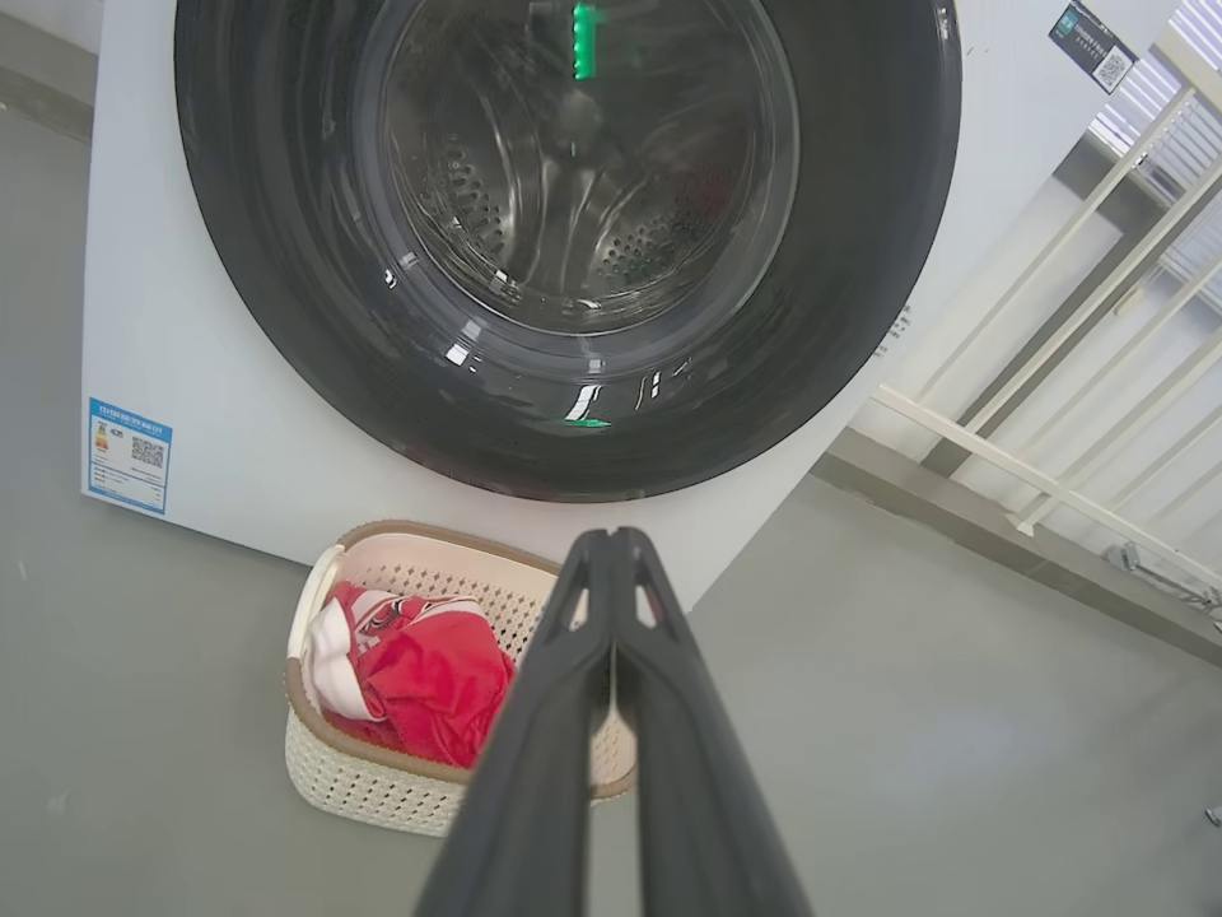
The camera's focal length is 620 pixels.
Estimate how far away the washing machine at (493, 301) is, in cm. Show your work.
Actual span ≈ 68.5 cm
Edge pixels: (85, 301), (950, 301)
Span in pixels = 950 − 85 = 865 px
Depth = focal length × actual span / span in pixels = 620 × 68.5 / 865 = 49.1 cm
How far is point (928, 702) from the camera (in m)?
1.070
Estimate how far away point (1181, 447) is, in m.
1.796
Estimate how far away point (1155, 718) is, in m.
1.519
